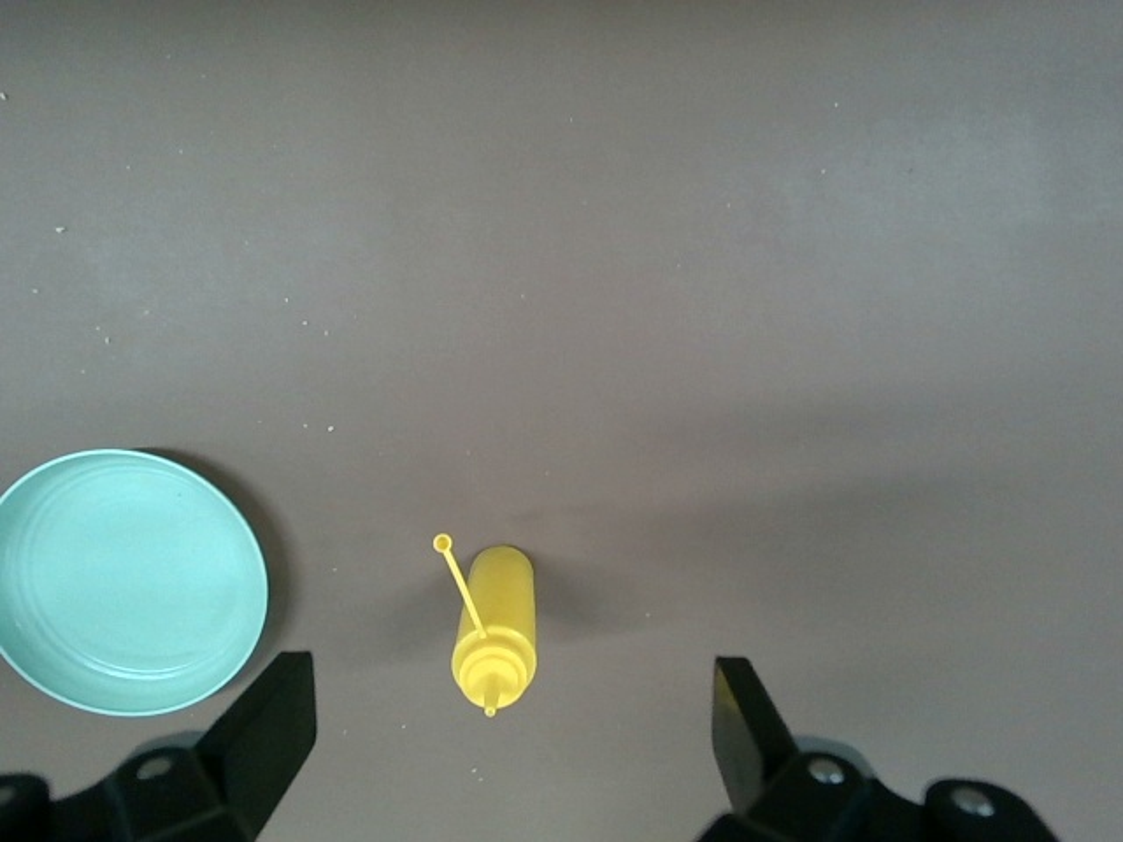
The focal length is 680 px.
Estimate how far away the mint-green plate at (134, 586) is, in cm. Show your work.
Physical size: about 19.6 cm
Opposite edges: (134, 451), (134, 714)
Size in the image = 714 - 451 = 263 px
Distance from the camera = focal length * physical size / size in the image = 680 * 19.6 / 263 = 50.7 cm
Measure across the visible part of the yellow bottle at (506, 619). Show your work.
Physical size: about 4.6 cm
Opposite edges: (459, 626), (534, 615)
Size in the image = sqrt((534 - 459)^2 + (626 - 615)^2) = 76 px
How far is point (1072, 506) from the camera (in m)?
0.53
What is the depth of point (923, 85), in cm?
47.8
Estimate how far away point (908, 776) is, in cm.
56.3
